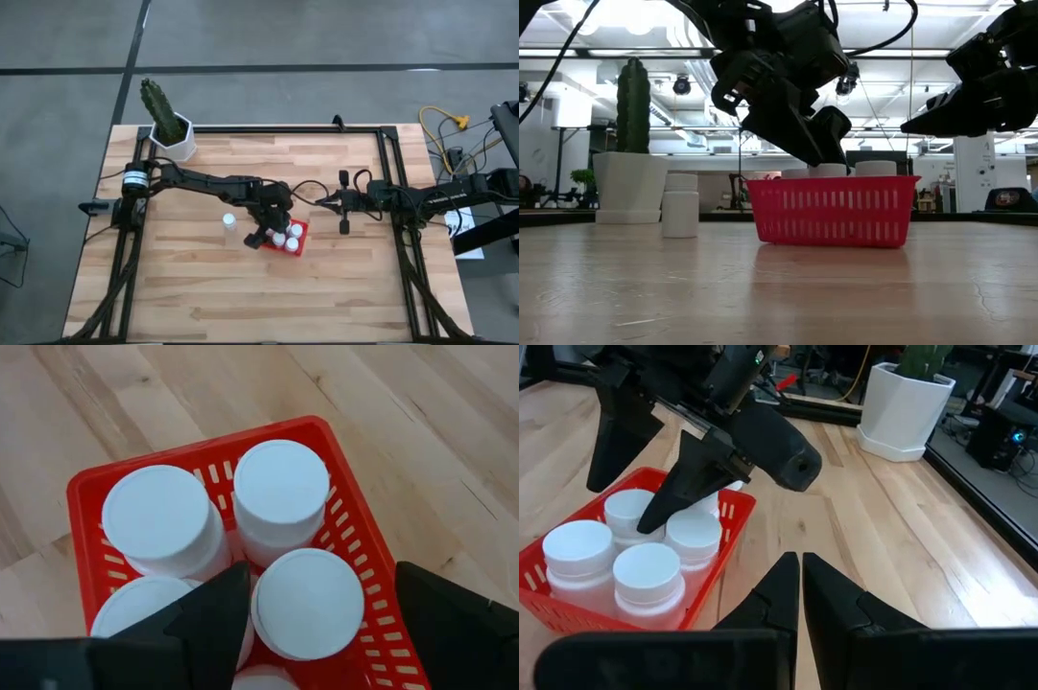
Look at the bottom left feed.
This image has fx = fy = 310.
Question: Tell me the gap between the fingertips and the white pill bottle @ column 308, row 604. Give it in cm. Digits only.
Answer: 1.3

